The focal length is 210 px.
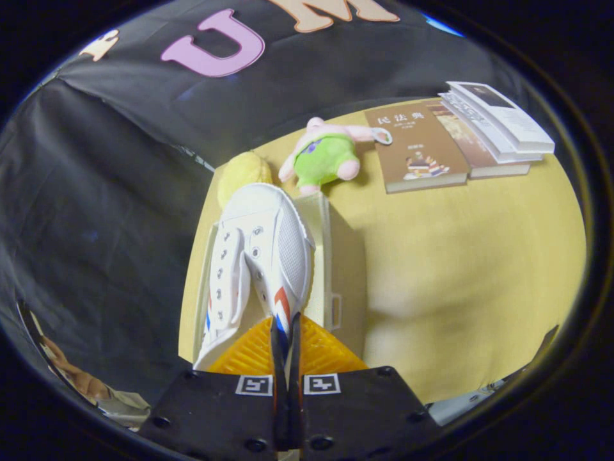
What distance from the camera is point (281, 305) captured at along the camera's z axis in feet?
0.418

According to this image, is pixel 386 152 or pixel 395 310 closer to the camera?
pixel 395 310

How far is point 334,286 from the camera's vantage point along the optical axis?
0.191 meters

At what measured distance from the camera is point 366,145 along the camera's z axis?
1.445 ft

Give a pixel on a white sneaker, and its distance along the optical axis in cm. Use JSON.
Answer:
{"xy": [263, 257], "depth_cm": 15.0}

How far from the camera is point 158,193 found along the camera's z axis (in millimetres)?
711

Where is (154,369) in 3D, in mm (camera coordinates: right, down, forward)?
(-609, 656, 490)

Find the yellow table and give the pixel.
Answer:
(467, 269)

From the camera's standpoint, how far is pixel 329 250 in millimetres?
200

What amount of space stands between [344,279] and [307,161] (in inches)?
10.75

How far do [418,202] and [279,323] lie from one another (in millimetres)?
339

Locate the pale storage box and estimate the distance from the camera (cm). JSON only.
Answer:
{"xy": [325, 258], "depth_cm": 19.6}

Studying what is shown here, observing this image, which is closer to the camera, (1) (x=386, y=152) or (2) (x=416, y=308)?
(2) (x=416, y=308)

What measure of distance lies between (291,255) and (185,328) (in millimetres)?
664

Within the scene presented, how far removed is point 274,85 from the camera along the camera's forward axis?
53.8 centimetres

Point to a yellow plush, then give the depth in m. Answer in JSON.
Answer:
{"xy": [243, 175], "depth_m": 0.494}

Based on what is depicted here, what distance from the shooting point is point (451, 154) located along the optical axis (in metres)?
0.302

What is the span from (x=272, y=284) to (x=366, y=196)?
0.323m

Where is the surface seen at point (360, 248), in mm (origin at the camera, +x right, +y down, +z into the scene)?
(87, 32, 331)

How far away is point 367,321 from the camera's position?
0.996 feet

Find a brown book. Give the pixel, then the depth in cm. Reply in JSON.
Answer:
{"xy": [417, 150], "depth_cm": 34.2}

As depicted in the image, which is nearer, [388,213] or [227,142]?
[388,213]
